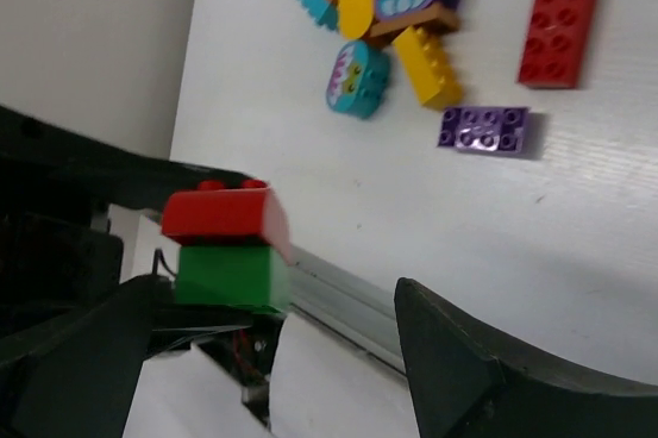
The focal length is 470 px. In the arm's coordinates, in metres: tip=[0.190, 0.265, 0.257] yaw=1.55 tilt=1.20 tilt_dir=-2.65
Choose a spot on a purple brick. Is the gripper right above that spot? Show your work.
Purple brick: at (490, 130)
Where the gripper would land: (272, 288)
Error right in the picture ≈ -0.041 m, after correcting for the viewing angle (in raw pixels, the point is right of the landing spot)
Error up in the picture ≈ 0.101 m
Picture right, in the arm's axes = (cos(yaw), sin(yaw)) = (cos(1.55), sin(1.55)) = (0.021, 1.000)
Picture up, in the arm's axes = (-sin(yaw), cos(yaw)) = (-1.000, 0.021)
Move = error right × picture right + error up × picture up = -0.041 × (0.021, 1.000) + 0.101 × (-1.000, 0.021) = (-0.102, -0.039) m
Goal = tip + move = (0.190, 0.265) + (-0.102, -0.039) = (0.088, 0.226) m
Length of the move = √((-0.102)² + (-0.039)²) = 0.109 m
Lined up (within 0.02 m)? 0.109 ≥ 0.02, so no
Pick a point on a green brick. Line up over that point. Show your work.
Green brick: at (237, 276)
Where the gripper would land: (272, 288)
Error right in the picture ≈ -0.008 m
Error up in the picture ≈ 0.004 m
Picture right, in the arm's axes = (cos(yaw), sin(yaw)) = (cos(1.55), sin(1.55)) = (0.021, 1.000)
Picture up, in the arm's axes = (-sin(yaw), cos(yaw)) = (-1.000, 0.021)
Move = error right × picture right + error up × picture up = -0.008 × (0.021, 1.000) + 0.004 × (-1.000, 0.021) = (-0.004, -0.008) m
Goal = tip + move = (0.190, 0.265) + (-0.004, -0.008) = (0.186, 0.257) m
Length of the move = √((-0.004)² + (-0.008)²) = 0.009 m
Lined up to begin with (within 0.02 m)? 0.009 < 0.02, so yes
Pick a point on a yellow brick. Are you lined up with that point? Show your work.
Yellow brick: at (419, 50)
Where the gripper would land: (272, 288)
Error right in the picture ≈ -0.087 m, after correcting for the viewing angle (in raw pixels, the point is right of the landing spot)
Error up in the picture ≈ 0.170 m
Picture right, in the arm's axes = (cos(yaw), sin(yaw)) = (cos(1.55), sin(1.55)) = (0.021, 1.000)
Picture up, in the arm's axes = (-sin(yaw), cos(yaw)) = (-1.000, 0.021)
Move = error right × picture right + error up × picture up = -0.087 × (0.021, 1.000) + 0.170 × (-1.000, 0.021) = (-0.172, -0.083) m
Goal = tip + move = (0.190, 0.265) + (-0.172, -0.083) = (0.018, 0.182) m
Length of the move = √((-0.172)² + (-0.083)²) = 0.191 m
Lined up (within 0.02 m)? 0.191 ≥ 0.02, so no
